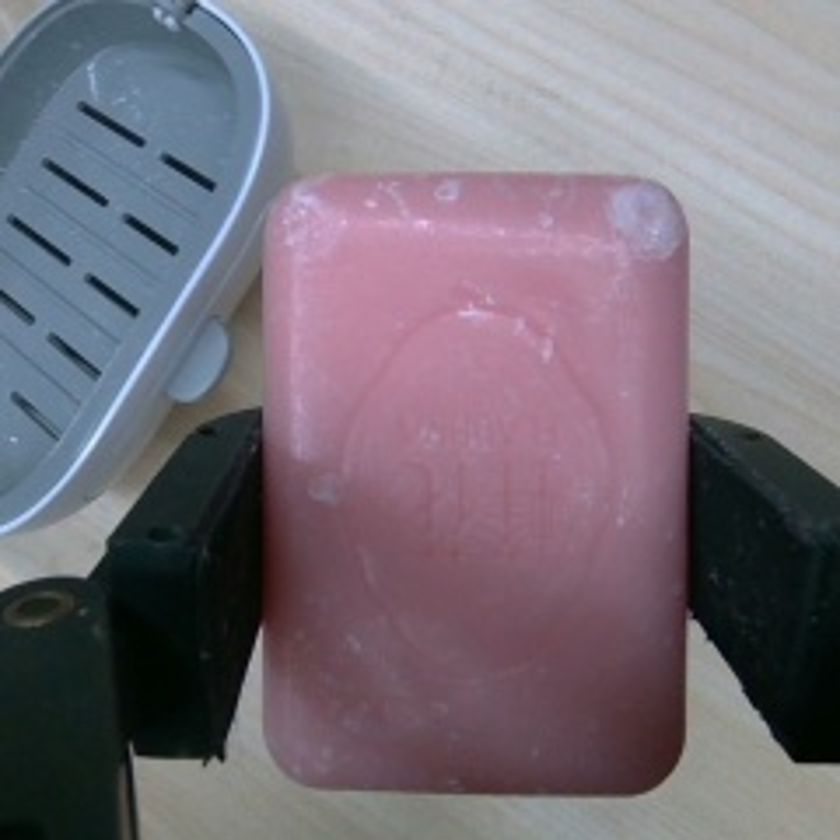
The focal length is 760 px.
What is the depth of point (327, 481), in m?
0.085
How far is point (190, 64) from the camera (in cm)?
16.6
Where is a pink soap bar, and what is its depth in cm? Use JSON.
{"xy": [474, 432], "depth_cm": 8.3}
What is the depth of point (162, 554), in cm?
6.8
